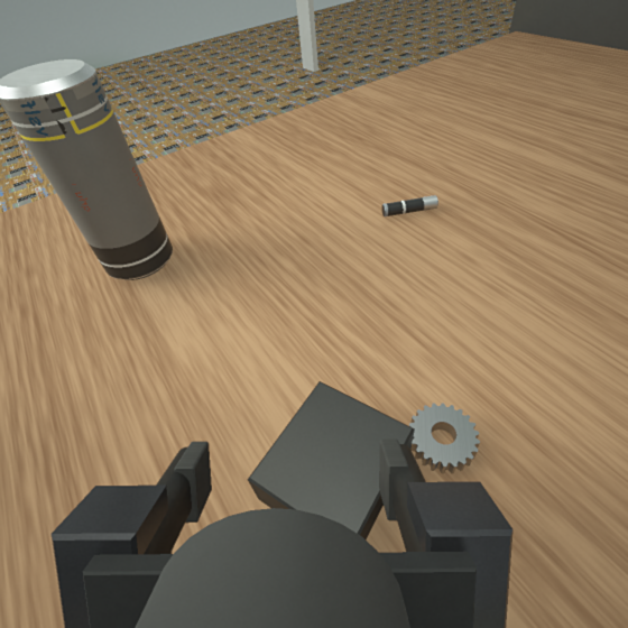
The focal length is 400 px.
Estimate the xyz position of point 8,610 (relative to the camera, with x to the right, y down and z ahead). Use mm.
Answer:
(-126, 122, 165)

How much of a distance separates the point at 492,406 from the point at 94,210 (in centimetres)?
26.2

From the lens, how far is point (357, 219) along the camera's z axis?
330 millimetres

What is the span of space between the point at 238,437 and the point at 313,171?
277mm

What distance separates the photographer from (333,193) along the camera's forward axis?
1.182 ft

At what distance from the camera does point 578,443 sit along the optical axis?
0.19m

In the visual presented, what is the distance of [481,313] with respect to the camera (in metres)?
0.25

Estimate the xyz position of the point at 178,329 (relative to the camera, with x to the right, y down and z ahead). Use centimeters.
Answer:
(-8.9, 1.0, 26.4)

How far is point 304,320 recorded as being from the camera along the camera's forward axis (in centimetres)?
25.9

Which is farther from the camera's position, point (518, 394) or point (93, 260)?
point (93, 260)

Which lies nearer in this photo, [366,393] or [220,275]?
[366,393]

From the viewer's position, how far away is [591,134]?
15.37 inches

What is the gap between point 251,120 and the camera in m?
2.49

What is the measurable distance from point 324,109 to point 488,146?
20.7 cm

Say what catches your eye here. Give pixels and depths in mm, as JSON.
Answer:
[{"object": "block", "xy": [329, 460], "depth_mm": 168}, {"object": "gear", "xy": [439, 451], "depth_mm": 185}, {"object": "can", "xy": [88, 164], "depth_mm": 235}, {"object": "battery", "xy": [409, 205], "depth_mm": 321}]

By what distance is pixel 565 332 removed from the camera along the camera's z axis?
234 millimetres

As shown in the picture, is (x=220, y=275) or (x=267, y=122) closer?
(x=220, y=275)

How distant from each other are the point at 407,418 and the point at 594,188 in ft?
0.88
